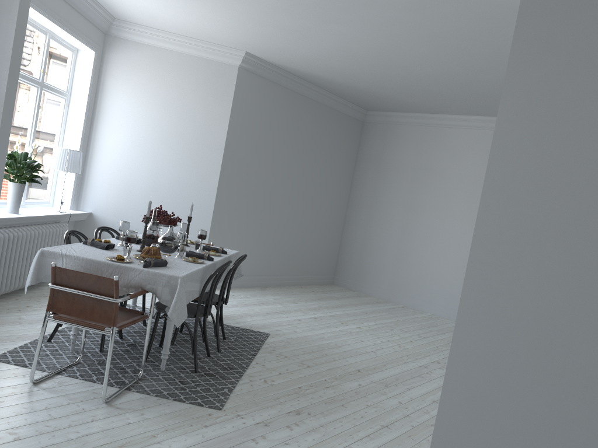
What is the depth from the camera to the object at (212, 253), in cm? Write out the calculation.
Opposite edges: (202, 252), (222, 254)
True size across the line of sight ≈ 18.8 cm
Size in the image = √((222 - 202)² + (254 - 252)²) = 20 px
Focal length ≈ 520 px
Distance = focal length · true size / size in the image = 520 · 18.8 / 20 = 488.8 cm
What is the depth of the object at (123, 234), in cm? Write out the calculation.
Opposite edges: (125, 220), (121, 245)
True size across the line of sight ≈ 21.4 cm
Size in the image = √((125 - 121)² + (245 - 220)²) = 25 px
Distance = focal length · true size / size in the image = 520 · 21.4 / 25 = 445.1 cm
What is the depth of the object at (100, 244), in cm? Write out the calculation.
Opposite edges: (83, 241), (114, 247)
True size across the line of sight ≈ 25.5 cm
Size in the image = √((114 - 83)² + (247 - 241)²) = 32 px
Distance = focal length · true size / size in the image = 520 · 25.5 / 32 = 414.4 cm
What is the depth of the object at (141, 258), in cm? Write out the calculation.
Opposite edges: (133, 255), (163, 258)
True size across the line of sight ≈ 23.7 cm
Size in the image = √((163 - 133)² + (258 - 255)²) = 30 px
Distance = focal length · true size / size in the image = 520 · 23.7 / 30 = 410.8 cm
